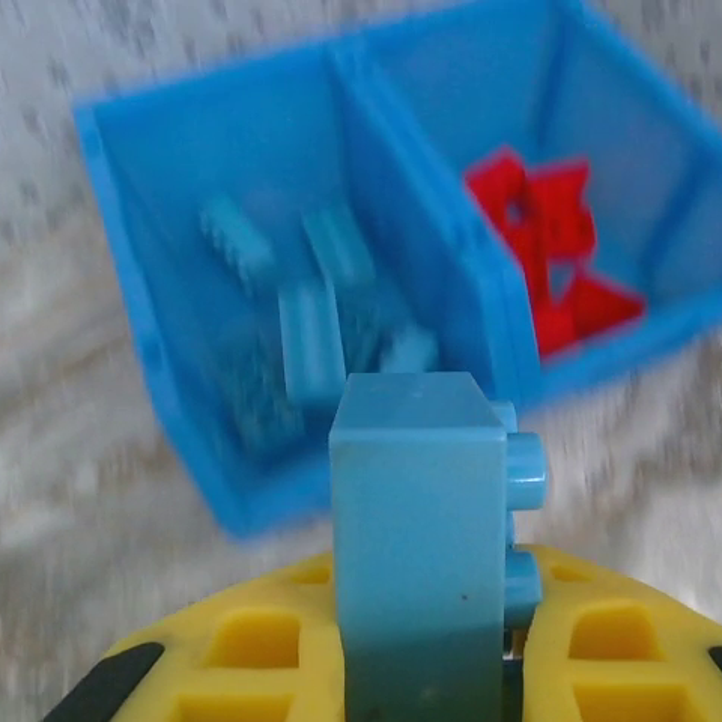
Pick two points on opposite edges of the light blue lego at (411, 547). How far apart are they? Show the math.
Physical size ≈ 1.9 cm
Edge pixels: (334, 547), (510, 547)
Size in the image = 510 - 334 = 176 px
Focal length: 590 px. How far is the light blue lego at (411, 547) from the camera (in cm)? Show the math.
Depth = focal length × physical size / size in the image = 590 × 1.9 / 176 = 6.4 cm
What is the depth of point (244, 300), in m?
0.382
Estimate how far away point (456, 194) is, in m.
0.282
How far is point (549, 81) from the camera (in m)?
0.411
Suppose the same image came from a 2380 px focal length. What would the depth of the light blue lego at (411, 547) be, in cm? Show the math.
Depth = focal length × physical size / size in the image = 2380 × 1.9 / 176 = 25.7 cm
